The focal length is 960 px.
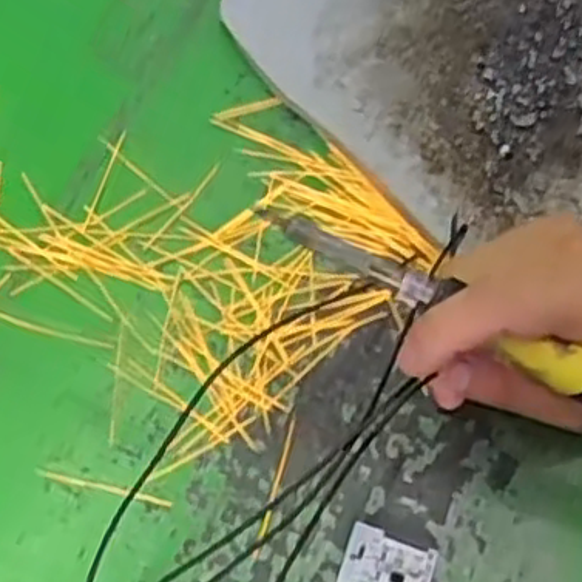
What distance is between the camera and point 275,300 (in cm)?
39.1

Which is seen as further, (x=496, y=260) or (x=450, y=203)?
(x=450, y=203)

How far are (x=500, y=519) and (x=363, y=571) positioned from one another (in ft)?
0.184

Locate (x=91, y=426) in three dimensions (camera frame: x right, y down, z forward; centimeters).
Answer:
(-7.7, 5.2, 37.0)

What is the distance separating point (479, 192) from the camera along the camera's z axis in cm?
40.5

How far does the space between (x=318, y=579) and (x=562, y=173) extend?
19.6 cm

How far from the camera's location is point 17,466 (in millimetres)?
363

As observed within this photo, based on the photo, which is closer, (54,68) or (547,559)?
(547,559)

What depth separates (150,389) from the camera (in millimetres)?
375

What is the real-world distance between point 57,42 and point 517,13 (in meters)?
0.213

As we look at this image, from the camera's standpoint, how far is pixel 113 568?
0.351 m

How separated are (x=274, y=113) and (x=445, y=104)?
0.251ft

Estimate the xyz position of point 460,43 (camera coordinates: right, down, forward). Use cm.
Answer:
(7.7, -11.3, 43.2)

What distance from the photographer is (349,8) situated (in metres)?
0.435

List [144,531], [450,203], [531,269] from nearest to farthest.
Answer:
1. [531,269]
2. [144,531]
3. [450,203]

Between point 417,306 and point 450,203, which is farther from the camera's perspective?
point 450,203

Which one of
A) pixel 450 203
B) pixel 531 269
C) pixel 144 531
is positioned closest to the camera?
pixel 531 269

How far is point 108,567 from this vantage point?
1.152ft

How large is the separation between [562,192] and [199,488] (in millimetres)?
195

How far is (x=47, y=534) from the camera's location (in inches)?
13.97

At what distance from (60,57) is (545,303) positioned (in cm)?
24.9

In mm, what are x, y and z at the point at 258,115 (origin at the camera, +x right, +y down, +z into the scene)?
(-15, -80, 430)

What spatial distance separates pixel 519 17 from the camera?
1.438 feet
